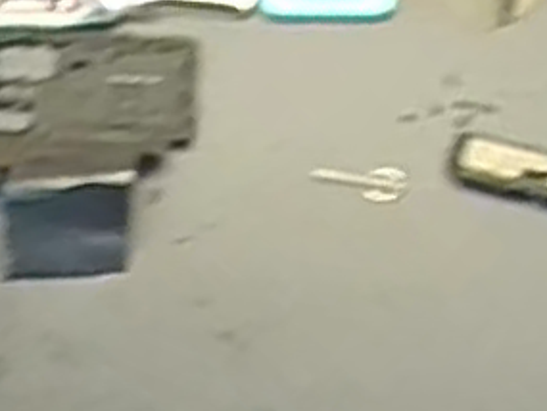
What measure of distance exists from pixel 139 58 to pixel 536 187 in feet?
0.39

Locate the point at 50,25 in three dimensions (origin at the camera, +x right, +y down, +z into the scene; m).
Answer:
(-0.066, -0.053, 0.365)

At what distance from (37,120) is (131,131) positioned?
0.03 metres

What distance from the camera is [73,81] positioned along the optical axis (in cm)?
34.9

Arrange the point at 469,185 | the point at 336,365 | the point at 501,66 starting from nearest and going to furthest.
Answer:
the point at 336,365 → the point at 469,185 → the point at 501,66

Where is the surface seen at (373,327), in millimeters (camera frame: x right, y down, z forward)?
(24, 30, 295)

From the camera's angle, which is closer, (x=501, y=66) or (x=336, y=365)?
(x=336, y=365)

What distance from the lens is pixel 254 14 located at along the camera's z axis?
0.38m

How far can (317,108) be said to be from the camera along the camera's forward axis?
1.136 ft

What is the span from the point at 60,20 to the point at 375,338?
144 millimetres

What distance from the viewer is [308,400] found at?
279 millimetres

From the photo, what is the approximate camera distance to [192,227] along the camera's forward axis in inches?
12.44

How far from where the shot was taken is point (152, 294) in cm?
29.9

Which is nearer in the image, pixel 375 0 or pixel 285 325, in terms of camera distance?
pixel 285 325

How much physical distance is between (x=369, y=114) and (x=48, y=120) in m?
0.09

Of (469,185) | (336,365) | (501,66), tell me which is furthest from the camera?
(501,66)

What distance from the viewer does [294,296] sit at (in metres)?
0.30

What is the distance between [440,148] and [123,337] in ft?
0.34

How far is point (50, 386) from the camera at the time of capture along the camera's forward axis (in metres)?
0.28

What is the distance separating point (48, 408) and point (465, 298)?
0.10 metres

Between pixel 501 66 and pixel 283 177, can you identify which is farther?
pixel 501 66

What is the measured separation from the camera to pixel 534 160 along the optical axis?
1.080 ft

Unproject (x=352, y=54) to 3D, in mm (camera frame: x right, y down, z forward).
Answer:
(23, -44, 365)
